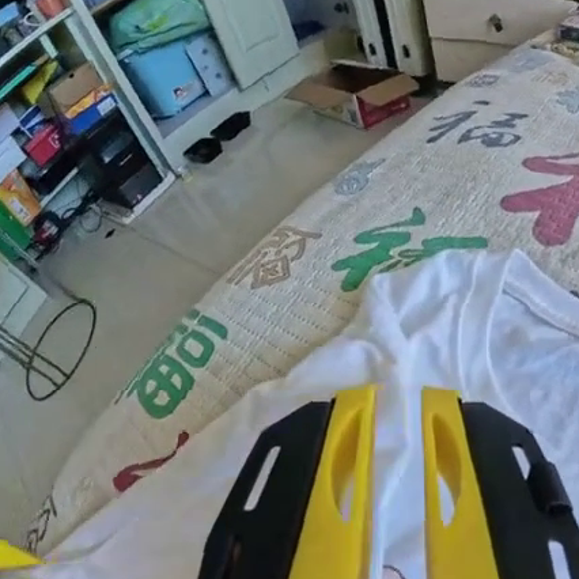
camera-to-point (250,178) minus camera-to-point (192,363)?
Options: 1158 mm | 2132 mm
1158 mm
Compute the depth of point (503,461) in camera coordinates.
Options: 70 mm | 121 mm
70 mm
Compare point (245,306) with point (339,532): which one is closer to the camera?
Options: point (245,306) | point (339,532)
point (339,532)
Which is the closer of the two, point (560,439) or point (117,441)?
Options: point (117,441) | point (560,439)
point (560,439)
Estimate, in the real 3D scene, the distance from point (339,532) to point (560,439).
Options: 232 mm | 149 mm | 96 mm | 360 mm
149 mm
